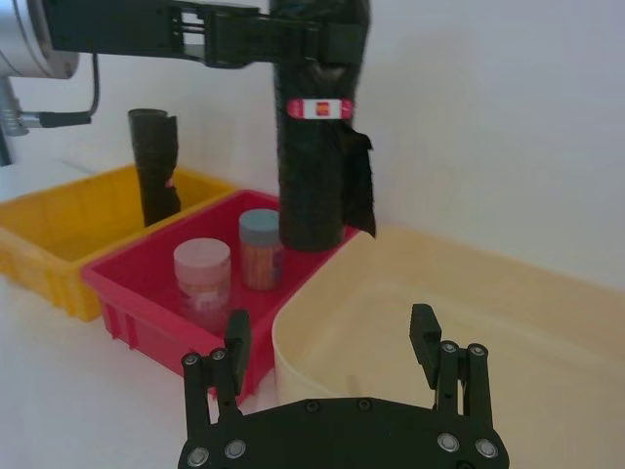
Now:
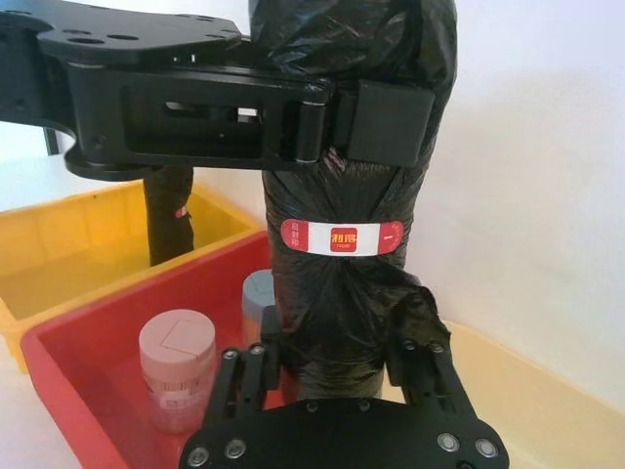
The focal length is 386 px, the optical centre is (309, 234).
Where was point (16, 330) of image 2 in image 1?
[71, 268]
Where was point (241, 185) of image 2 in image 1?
[213, 161]
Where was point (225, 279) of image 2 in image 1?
[217, 230]
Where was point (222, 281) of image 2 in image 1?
[215, 231]
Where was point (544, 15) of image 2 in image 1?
out of view
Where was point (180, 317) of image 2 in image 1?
[200, 242]
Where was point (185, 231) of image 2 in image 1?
[174, 199]
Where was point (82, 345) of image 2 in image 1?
[121, 280]
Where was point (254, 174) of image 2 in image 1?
[226, 146]
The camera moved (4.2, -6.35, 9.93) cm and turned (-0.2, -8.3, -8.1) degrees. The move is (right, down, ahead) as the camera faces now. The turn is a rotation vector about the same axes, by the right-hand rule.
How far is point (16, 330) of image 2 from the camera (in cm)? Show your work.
In image 1: (71, 268)
Lens distortion: small
Corrected for the turn = (71, 268) rotated by (0.2, 8.3, 8.1) degrees = (140, 237)
Parallax in x = 140 - 16 = 124 px
Pixels from centre = 140 - 309 = -169 px
Depth = (focal length · move right - pixels from centre · move ahead) / parallax = (386 · 4.2 - (-169) · 9.93) / 124 = (1621.2 - (-1678.17)) / 124 = 3299.37 / 124 = 26.6 cm
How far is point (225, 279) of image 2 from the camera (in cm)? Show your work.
In image 1: (217, 230)
Lens distortion: small
Corrected for the turn = (217, 230) rotated by (0.2, 8.3, 8.1) degrees = (276, 220)
Parallax in y = 220 - 279 = -59 px
Pixels from centre = 220 - 234 = -14 px
Depth = (focal length · move down - pixels from centre · move ahead) / parallax = (386 · (-6.35) - (-14) · 9.93) / (-59) = (-2451.1 - (-139.02)) / (-59) = -2312.08 / (-59) = 39.2 cm
